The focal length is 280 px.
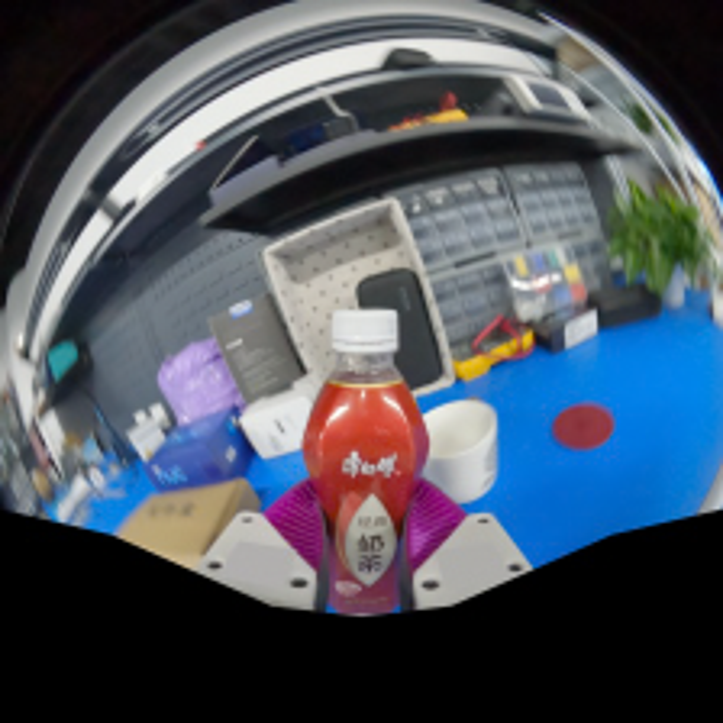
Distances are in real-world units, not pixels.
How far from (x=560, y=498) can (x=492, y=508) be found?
7.2 cm

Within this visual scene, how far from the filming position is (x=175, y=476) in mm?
388

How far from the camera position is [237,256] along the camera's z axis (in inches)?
26.85

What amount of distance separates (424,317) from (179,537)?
0.494 m

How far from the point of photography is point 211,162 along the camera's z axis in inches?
18.48

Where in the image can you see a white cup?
(463, 450)

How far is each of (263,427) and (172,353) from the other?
577mm

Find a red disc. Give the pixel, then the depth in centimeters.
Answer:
[582,424], 25.8 centimeters

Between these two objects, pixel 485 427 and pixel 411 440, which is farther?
pixel 485 427

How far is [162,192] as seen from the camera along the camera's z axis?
18.15 inches

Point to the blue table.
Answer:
(647,388)

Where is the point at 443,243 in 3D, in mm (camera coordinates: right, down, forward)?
(162, -235, 520)

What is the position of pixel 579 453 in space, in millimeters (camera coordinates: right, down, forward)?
(239, 103, 228)

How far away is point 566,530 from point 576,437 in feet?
0.421

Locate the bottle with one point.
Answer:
(359, 463)

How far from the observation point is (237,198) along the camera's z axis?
0.373m

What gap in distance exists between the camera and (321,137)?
1.553 ft

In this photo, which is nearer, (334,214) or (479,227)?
(479,227)

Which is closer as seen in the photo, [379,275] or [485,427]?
[485,427]

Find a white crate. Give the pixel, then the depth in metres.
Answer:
(340, 285), 0.525 metres

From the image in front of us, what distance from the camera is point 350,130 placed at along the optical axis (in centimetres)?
46.3

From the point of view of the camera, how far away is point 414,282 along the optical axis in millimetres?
449
